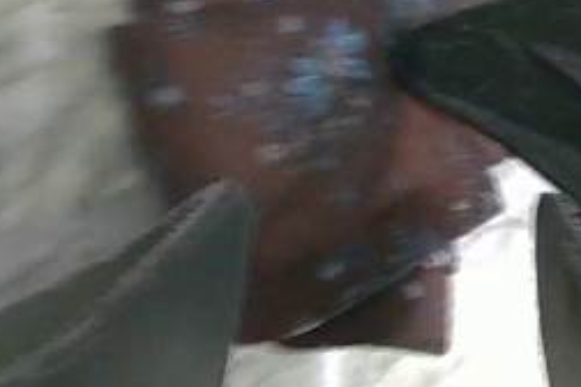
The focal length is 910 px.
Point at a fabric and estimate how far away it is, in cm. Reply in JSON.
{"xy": [254, 44], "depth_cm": 16.5}
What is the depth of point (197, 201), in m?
0.134
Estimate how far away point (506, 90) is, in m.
0.177
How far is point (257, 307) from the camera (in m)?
0.161
